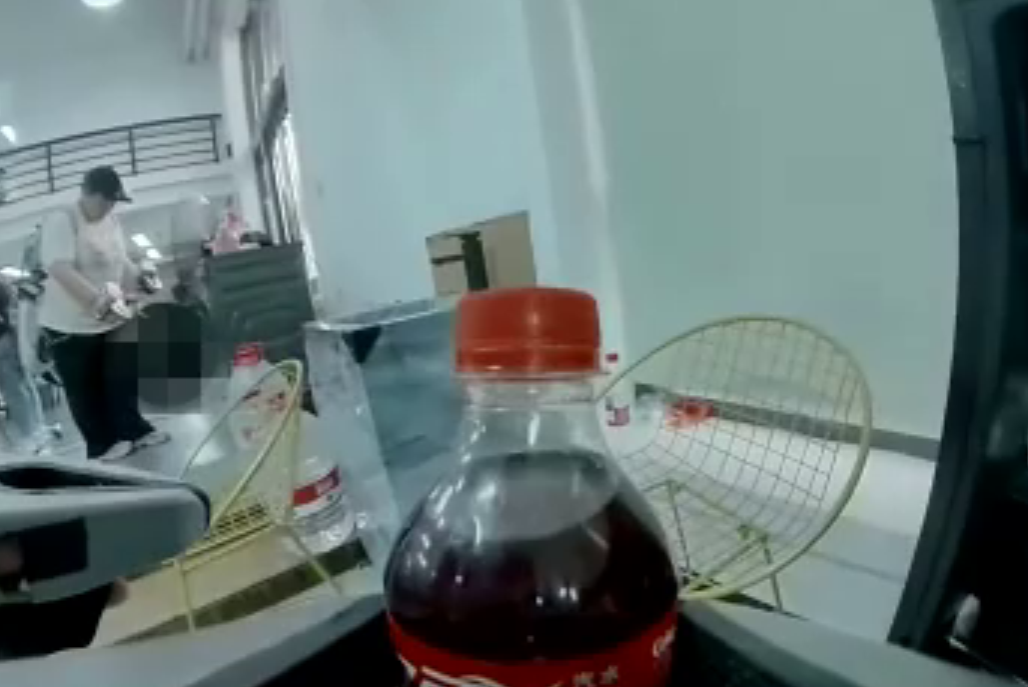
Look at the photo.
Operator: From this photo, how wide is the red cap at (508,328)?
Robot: 0.7 in.
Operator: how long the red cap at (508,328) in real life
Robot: 1.2 in.
